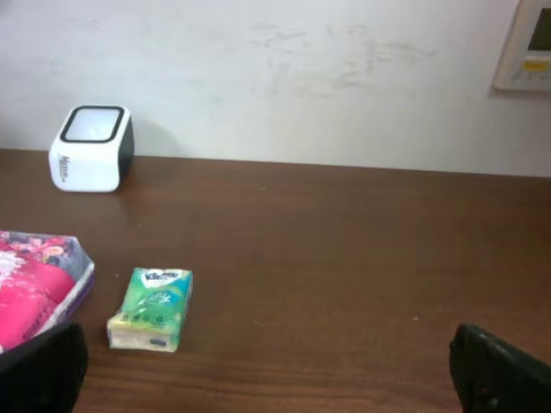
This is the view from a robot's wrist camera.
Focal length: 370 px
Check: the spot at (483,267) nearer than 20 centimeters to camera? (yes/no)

no

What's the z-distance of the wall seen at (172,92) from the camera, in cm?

roughly 57.3 centimeters

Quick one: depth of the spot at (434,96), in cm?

roughly 57.4 centimeters

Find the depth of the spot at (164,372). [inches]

roughly 10.8 inches

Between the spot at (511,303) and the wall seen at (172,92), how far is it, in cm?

roughly 51.8 centimeters

